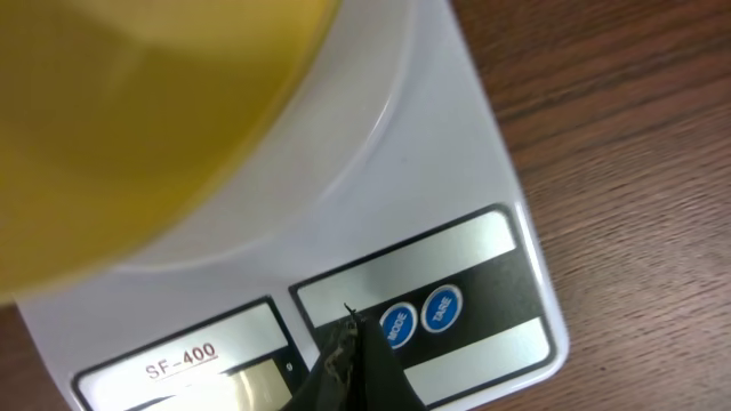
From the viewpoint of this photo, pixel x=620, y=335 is 13.2 cm away.
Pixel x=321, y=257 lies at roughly 10.8 cm from the camera.
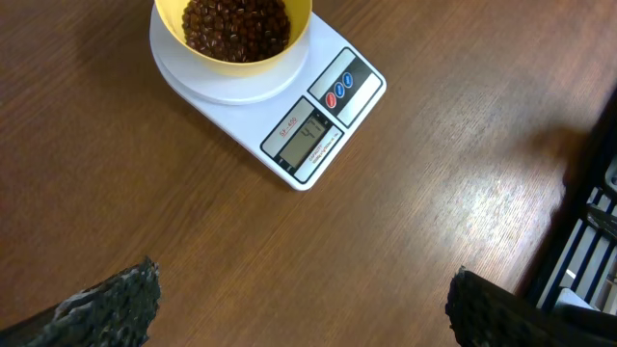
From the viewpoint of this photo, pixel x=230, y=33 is 27.2 cm away.
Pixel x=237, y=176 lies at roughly 30.2 cm from the camera.
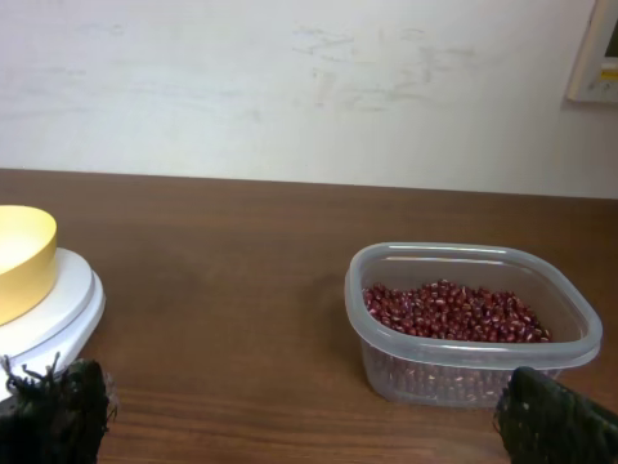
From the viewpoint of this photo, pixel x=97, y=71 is 56.1 cm away.
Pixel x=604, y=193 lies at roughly 62.4 cm from the camera.
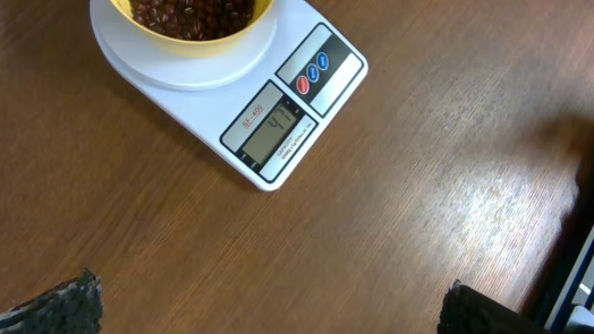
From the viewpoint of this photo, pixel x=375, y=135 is 34.4 cm away.
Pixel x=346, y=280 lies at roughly 31.4 cm from the camera.
